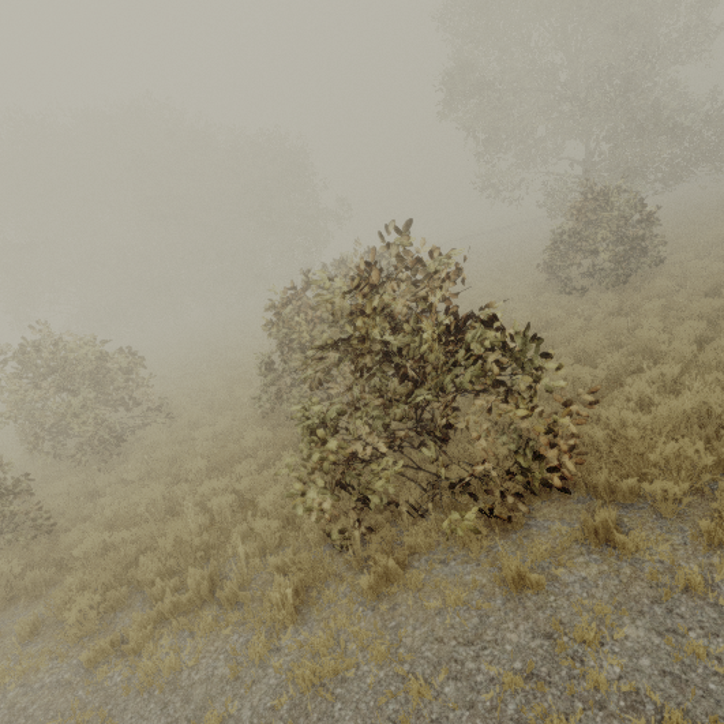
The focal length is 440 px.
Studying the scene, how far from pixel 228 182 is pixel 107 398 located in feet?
79.6

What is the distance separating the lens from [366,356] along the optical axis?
4.79 metres

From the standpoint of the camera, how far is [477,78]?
22.8 m

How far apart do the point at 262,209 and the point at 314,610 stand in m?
27.6

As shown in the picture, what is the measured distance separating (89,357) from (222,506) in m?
6.37

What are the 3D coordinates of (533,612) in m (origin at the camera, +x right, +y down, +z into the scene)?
(1.66, 2.42, 4.21)

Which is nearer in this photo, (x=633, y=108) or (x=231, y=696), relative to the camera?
(x=231, y=696)

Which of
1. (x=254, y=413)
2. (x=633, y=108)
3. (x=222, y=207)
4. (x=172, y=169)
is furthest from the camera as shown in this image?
(x=222, y=207)

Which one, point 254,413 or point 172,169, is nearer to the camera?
point 254,413

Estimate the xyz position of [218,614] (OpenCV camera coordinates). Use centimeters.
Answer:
(-168, 297, 522)

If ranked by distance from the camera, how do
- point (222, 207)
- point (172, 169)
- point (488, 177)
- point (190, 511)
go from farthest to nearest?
point (222, 207) → point (172, 169) → point (488, 177) → point (190, 511)

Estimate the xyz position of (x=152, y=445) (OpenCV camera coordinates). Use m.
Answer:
(-5.11, 2.02, 10.78)

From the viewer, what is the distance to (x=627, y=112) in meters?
18.3

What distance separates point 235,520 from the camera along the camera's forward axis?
24.2ft

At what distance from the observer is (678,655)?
3444 millimetres

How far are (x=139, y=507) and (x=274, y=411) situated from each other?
379 centimetres

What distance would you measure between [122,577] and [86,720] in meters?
2.18

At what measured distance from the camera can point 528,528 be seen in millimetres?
5269

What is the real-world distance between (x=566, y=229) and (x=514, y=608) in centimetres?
1224

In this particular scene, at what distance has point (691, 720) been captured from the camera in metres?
3.10

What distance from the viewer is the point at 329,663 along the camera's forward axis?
420cm

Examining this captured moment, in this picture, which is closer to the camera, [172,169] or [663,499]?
[663,499]

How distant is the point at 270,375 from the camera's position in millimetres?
10005
